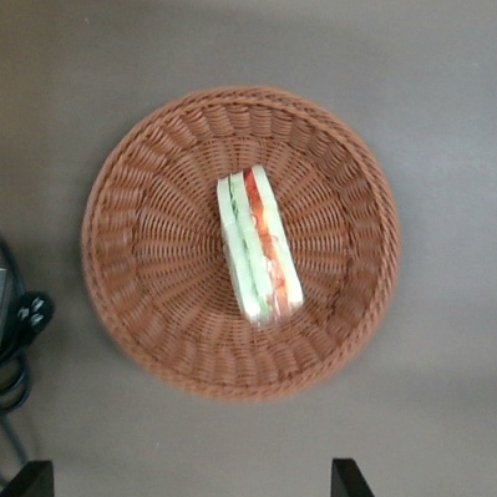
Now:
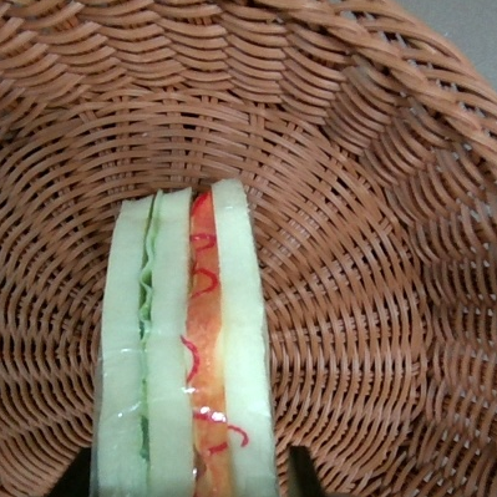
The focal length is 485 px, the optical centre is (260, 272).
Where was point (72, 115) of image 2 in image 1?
[192, 150]
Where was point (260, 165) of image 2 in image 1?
[267, 160]
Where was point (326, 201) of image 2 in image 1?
[294, 171]
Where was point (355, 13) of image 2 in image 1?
[293, 103]
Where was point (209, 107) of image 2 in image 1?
[245, 140]
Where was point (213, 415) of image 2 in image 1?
[265, 234]
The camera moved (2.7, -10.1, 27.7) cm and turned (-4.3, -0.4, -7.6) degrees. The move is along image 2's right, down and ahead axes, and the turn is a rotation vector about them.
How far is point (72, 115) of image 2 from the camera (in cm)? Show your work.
Match in image 1: (192, 150)
Lens distortion: small
With the camera's turn undone = (192, 150) rotated by (4.3, 0.4, 7.6) degrees = (213, 103)
Shift in x = 213 - 72 = 141 px
Pixels from centre = 213 - 260 = -47 px
Depth = (focal length · move right - pixels from centre · move ahead) / shift = (485 · 2.7 - (-47) · 27.7) / 141 = (1309.5 - (-1301.9)) / 141 = 2611.4 / 141 = 18.5 cm
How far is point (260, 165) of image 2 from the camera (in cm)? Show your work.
Match in image 1: (267, 160)
Lens distortion: small
With the camera's turn undone = (267, 160) rotated by (4.3, 0.4, 7.6) degrees = (288, 123)
Shift in y = 123 - 165 = -42 px
Pixels from centre = 123 - 272 = -149 px
Depth = (focal length · move down - pixels from centre · move ahead) / shift = (485 · (-10.1) - (-149) · 27.7) / (-42) = (-4898.5 - (-4127.3)) / (-42) = -771.2 / (-42) = 18.4 cm
